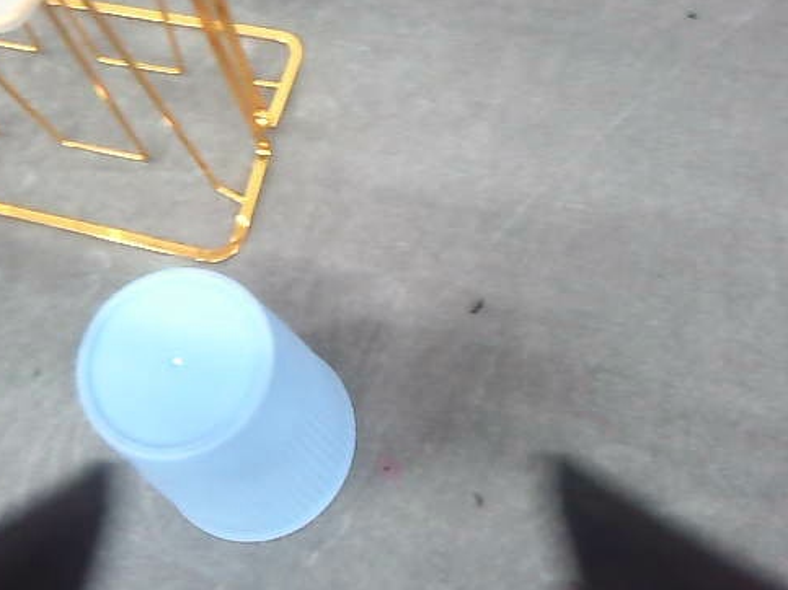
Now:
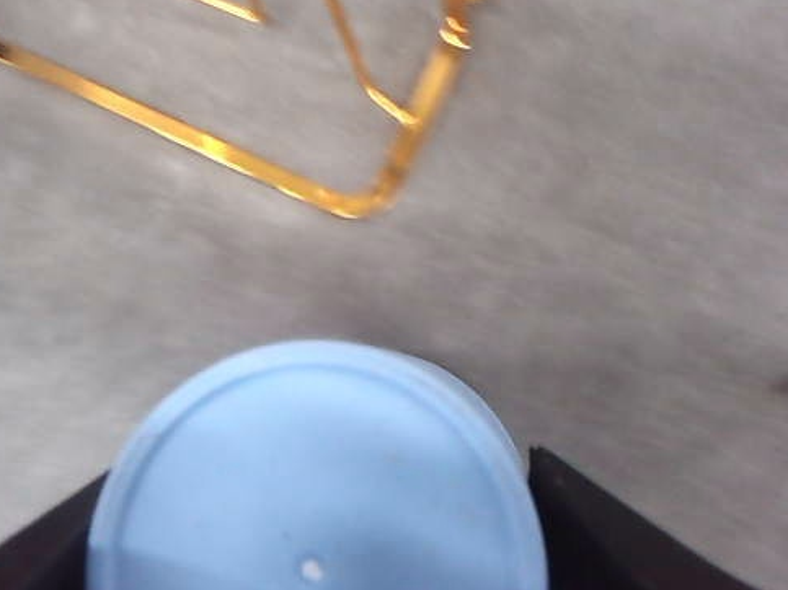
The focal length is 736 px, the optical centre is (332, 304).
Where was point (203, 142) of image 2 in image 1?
[116, 236]
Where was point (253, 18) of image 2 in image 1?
[141, 159]
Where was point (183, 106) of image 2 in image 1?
[101, 217]
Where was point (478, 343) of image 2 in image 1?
[300, 320]
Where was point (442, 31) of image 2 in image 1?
[256, 149]
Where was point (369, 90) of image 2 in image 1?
[217, 188]
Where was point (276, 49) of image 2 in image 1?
[155, 175]
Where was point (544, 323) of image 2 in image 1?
[337, 301]
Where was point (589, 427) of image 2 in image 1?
[371, 354]
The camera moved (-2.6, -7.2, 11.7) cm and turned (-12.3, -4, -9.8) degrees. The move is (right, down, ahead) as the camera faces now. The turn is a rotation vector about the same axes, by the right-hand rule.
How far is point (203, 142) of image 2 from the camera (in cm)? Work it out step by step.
Same point in image 1: (116, 236)
Lens distortion: small
With the camera's turn undone = (116, 236) rotated by (12.3, 4, 9.8) degrees = (190, 41)
Parallax in y = 41 - 142 = -101 px
Pixels from centre = 41 - 304 = -263 px
Depth = (focal length * move down - pixels from centre * move ahead) / parallax = (736 * (-7.2) - (-263) * 11.7) / (-101) = (-5299.2 - (-3077.1)) / (-101) = -2222.1 / (-101) = 22.0 cm
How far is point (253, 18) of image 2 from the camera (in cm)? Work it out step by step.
Same point in image 1: (141, 159)
Lens distortion: small
With the camera's turn undone = (141, 159) rotated by (12.3, 4, 9.8) degrees = (226, -40)
Parallax in y = -40 - 18 = -58 px
Pixels from centre = -40 - 304 = -344 px
Depth = (focal length * move down - pixels from centre * move ahead) / parallax = (736 * (-7.2) - (-344) * 11.7) / (-58) = (-5299.2 - (-4024.8)) / (-58) = -1274.4 / (-58) = 22.0 cm
